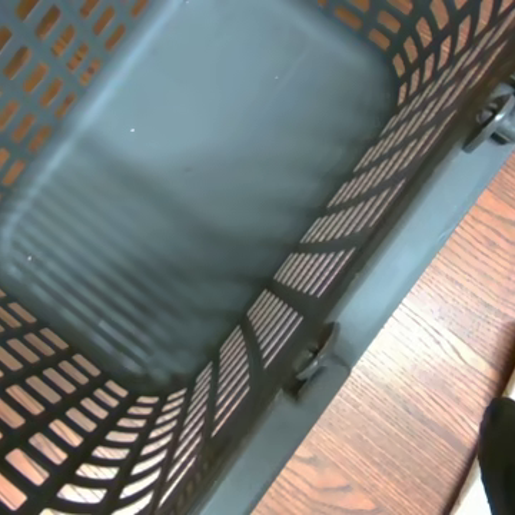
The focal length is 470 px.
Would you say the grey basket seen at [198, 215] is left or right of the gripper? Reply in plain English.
That's left.

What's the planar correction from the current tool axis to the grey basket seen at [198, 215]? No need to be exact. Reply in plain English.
The gripper should go 27 millimeters left and 75 millimeters down.

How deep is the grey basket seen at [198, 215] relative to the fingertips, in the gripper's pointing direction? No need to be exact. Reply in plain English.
Around 317 millimeters forward.

